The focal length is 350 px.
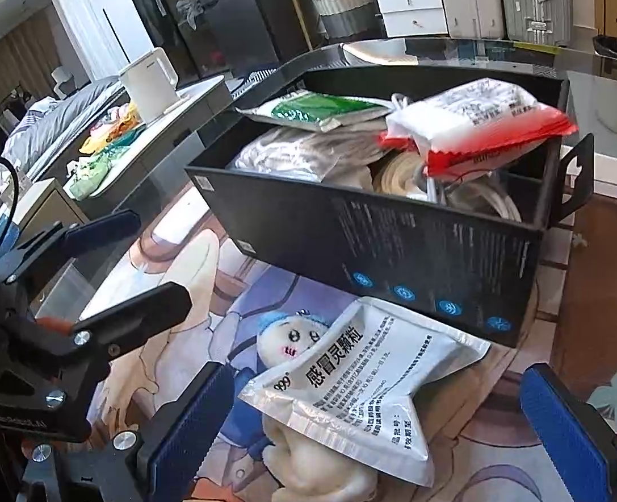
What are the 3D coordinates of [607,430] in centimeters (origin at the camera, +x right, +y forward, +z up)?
(6.8, 5.1, -4.3)

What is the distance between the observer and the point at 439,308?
0.453ft

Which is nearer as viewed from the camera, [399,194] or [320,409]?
[320,409]

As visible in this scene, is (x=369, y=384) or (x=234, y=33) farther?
(x=234, y=33)

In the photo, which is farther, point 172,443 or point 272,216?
point 272,216

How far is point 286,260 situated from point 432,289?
0.09 metres

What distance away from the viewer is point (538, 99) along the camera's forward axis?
143mm

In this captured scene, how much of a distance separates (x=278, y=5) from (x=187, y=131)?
1.47 meters

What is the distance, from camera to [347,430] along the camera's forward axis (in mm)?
99

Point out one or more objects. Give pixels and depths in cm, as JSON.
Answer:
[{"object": "small plush toy", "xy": [293, 332], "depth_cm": 14.3}, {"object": "red-and-white packet", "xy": [475, 121], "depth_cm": 10.1}, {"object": "white medicine pouch", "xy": [361, 389], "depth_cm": 11.9}, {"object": "white kettle", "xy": [148, 82], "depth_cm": 96.7}, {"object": "black open box", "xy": [418, 264], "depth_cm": 12.3}, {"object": "green packet", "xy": [322, 107], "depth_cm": 18.4}]

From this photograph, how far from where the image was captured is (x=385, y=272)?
14.2 centimetres

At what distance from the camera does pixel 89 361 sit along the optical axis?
0.344ft

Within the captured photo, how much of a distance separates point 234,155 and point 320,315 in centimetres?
10.6

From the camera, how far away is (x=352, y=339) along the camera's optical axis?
0.14 metres

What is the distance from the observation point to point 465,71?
0.16 meters

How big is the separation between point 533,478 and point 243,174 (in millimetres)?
173

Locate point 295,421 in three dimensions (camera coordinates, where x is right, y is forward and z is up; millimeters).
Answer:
(-6, 103, -54)

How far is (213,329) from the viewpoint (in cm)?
20.0
